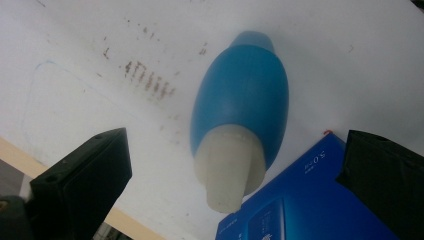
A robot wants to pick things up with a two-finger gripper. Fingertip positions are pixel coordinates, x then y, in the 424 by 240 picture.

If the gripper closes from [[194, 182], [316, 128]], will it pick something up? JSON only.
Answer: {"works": true}

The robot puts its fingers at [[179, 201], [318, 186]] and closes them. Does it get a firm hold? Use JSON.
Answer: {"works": false, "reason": "slips"}

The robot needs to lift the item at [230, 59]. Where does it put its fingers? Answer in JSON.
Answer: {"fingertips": [[162, 150], [319, 138]]}

